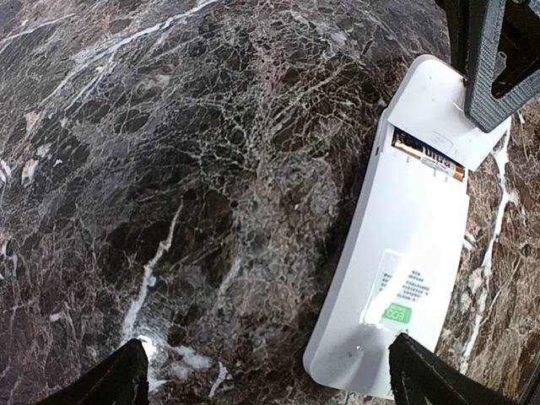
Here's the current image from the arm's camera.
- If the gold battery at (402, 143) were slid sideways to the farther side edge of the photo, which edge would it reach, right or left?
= left
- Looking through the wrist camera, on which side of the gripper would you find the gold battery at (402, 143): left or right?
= right
